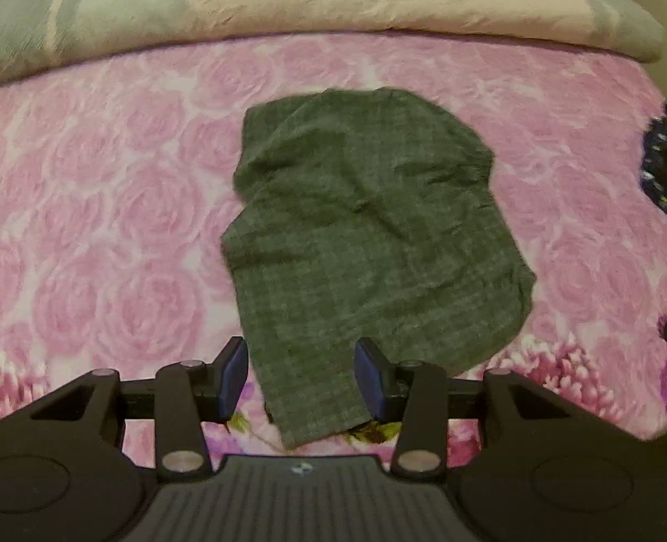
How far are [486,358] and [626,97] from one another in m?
0.755

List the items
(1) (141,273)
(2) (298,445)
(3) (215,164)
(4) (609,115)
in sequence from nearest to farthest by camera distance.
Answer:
(2) (298,445) < (1) (141,273) < (3) (215,164) < (4) (609,115)

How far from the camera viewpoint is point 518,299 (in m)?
0.438

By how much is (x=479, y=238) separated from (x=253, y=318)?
28.2 cm

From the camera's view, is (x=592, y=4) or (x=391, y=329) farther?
(x=592, y=4)

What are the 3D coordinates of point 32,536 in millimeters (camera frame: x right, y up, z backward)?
(-42, -39, -36)

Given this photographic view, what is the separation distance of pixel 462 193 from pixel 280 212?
22.6cm

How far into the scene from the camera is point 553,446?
2.51 inches

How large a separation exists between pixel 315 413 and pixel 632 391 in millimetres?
423

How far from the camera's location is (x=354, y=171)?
47.0cm

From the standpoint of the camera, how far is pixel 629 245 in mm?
512

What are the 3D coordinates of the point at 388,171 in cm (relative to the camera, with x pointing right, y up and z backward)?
(6.7, 11.9, -46.8)

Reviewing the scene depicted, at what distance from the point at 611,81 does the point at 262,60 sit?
2.568 ft

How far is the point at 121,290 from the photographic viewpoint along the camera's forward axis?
41.6 cm

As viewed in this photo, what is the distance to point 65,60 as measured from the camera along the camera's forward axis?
0.555 m

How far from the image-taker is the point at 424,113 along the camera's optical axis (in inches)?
18.99

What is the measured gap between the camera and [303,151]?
0.488 metres

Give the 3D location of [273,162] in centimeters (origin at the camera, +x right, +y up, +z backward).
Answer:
(-7.4, 13.5, -48.3)

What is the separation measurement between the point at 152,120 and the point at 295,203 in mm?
276

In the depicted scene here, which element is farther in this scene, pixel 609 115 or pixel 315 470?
pixel 609 115

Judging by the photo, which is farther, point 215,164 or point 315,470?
point 215,164

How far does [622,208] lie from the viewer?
21.38 inches

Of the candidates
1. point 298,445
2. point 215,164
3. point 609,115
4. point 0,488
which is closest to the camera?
point 0,488
